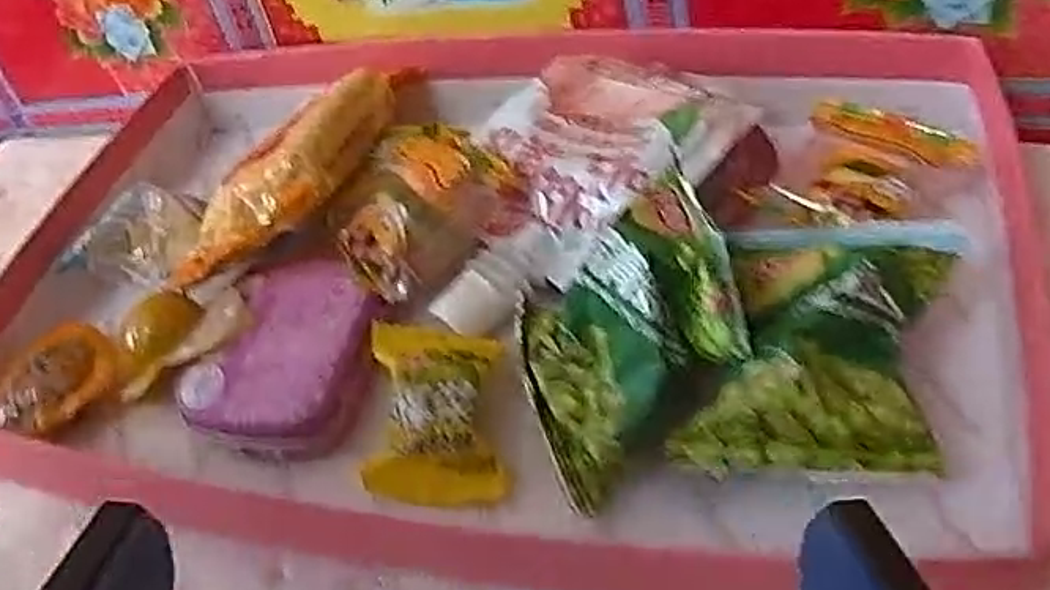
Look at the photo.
What's the end-to-end length of the purple case?
[1] 10.4 cm [2] 5.5 cm

2

Depth reading at the purple case?
[1] 41.9 cm [2] 137.3 cm [3] 75.9 cm [4] 23.2 cm

4

please estimate depth for the pink tray
[1] 13.7 cm [2] 20.1 cm

2

Checking: how far is the yellow candy packet at (440, 458) from my camera right now?
[1] 46.3 cm [2] 9.9 cm [3] 21.4 cm

3

